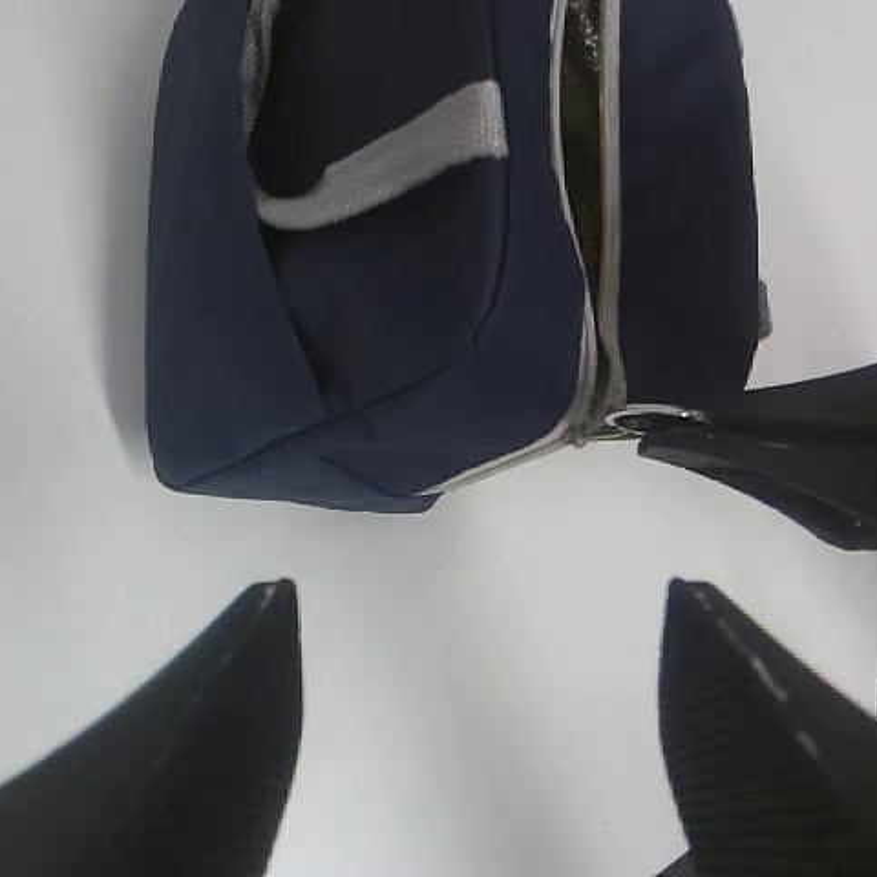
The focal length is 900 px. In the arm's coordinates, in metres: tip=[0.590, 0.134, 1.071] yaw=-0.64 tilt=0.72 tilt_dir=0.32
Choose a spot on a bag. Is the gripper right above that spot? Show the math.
Bag: pixel (490, 247)
Where the gripper would land: (138, 616)
Gap right in the image ≈ 0.042 m
Gap up in the image ≈ 0.092 m
Image right, in the arm's axes = (cos(yaw), sin(yaw)) = (cos(-0.64), sin(-0.64)) = (0.802, -0.597)
Image up, in the arm's axes = (-sin(yaw), cos(yaw)) = (0.597, 0.802)
Move = gap right × image right + gap up × image up = 0.042 × (0.802, -0.597) + 0.092 × (0.597, 0.802) = (0.089, 0.049) m
New position = tip + move = (0.590, 0.134) + (0.089, 0.049) = (0.679, 0.183) m
Distance to move = √(0.089² + 0.049²) = 0.102 m
Lined up (within 0.02 m)? 0.102 ≥ 0.02, so no
